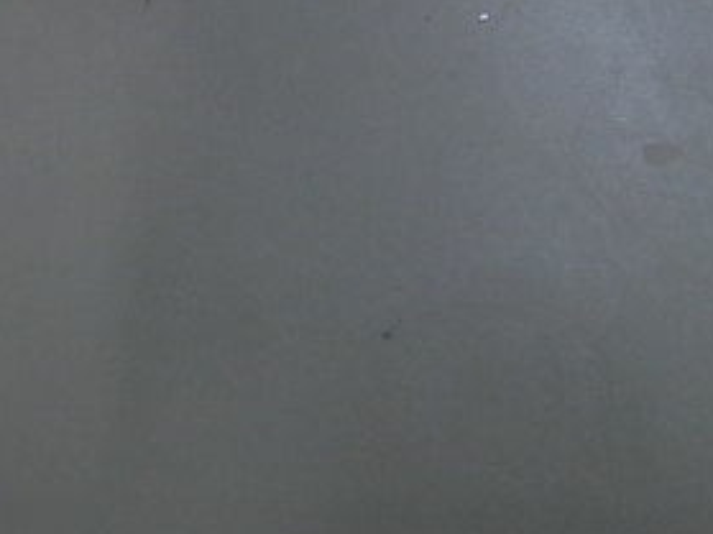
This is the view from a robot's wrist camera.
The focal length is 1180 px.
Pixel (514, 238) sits 39.7 cm from the camera.
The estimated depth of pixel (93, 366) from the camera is 40.2 cm.
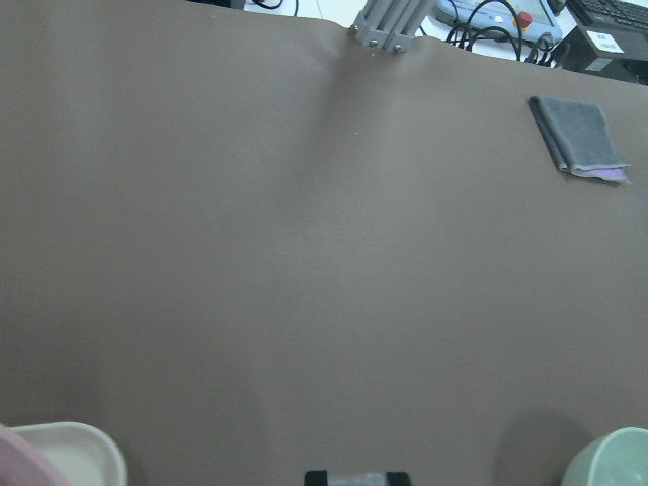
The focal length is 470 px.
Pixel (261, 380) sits 32.4 cm from the camera.
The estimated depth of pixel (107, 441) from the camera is 26.6 cm.
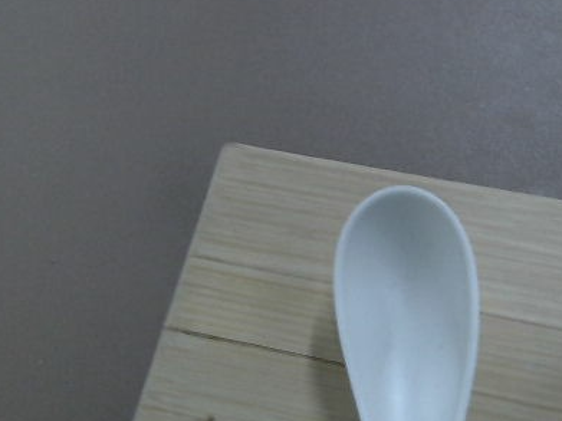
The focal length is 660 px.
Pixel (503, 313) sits 18.0 cm from the camera.
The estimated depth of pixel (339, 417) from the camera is 17.5 cm.
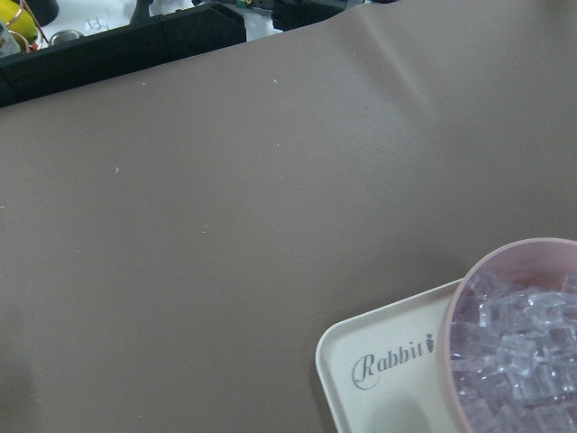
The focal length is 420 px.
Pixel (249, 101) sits 50.0 cm from the camera.
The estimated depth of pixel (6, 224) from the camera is 40.9 cm.
